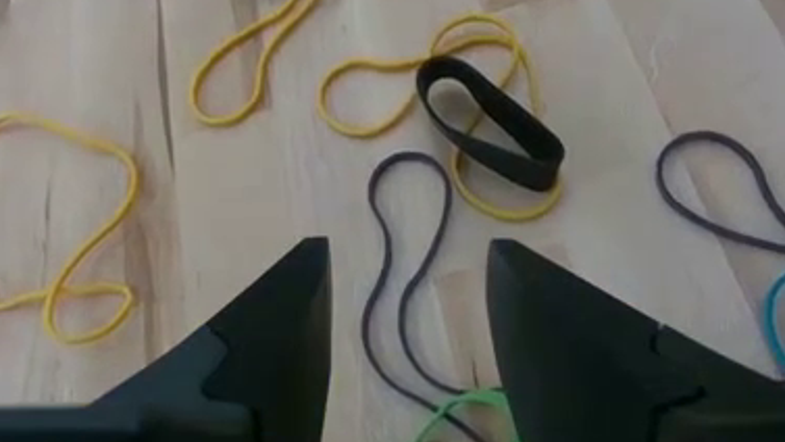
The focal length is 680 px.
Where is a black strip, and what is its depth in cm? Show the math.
Pixel: (532, 172)
Edge pixels: (419, 71), (555, 178)
Size in pixels = sqrt((555 - 419)^2 + (178 - 71)^2) = 173 px
Actual size ≈ 5.9 cm
Distance from the camera = focal length * actual size / size in pixels = 680 * 5.9 / 173 = 23.2 cm
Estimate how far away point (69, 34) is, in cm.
30.6
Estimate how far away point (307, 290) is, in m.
0.085
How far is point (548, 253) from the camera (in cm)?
21.4
